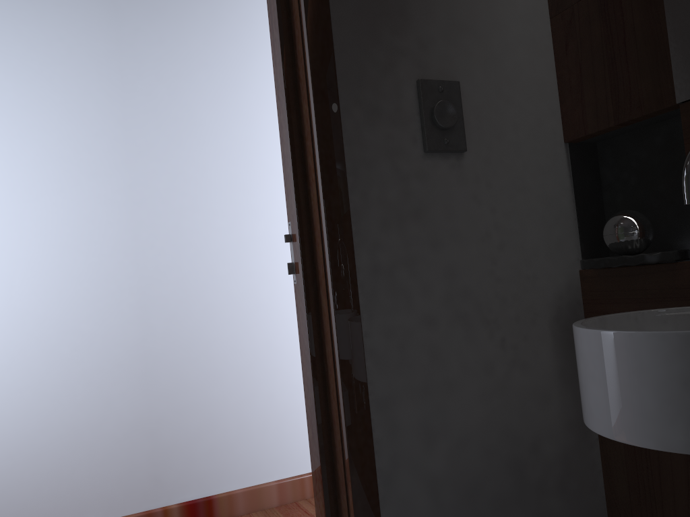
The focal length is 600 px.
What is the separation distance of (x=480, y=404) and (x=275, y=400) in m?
1.60

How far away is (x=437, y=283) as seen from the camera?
131cm

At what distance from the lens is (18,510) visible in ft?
7.60

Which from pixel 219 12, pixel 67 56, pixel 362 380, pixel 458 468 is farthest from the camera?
pixel 219 12

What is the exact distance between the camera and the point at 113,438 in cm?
247

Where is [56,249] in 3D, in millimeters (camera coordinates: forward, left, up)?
(2444, 1181, 37)

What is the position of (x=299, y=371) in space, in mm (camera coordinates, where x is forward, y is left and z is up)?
(2821, 215, -533)

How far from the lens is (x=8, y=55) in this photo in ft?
7.97

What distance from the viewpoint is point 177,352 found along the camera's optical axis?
2605mm

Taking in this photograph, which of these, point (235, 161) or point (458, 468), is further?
point (235, 161)

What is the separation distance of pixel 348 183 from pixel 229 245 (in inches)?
62.5

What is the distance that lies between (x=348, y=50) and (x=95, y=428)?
6.36ft

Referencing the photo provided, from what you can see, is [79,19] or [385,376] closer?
[385,376]

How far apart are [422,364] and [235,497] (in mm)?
1710

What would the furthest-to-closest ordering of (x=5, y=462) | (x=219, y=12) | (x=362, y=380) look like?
(x=219, y=12), (x=5, y=462), (x=362, y=380)

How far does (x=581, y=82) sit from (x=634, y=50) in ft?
0.50

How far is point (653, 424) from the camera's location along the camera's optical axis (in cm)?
84

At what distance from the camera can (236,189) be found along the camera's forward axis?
2769 millimetres

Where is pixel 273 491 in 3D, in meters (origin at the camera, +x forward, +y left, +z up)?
(2.70, 0.32, -1.05)

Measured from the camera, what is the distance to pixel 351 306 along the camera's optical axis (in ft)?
4.01

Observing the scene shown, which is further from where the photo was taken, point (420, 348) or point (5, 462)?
point (5, 462)

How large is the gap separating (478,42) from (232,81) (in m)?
1.66

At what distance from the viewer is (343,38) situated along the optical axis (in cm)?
126
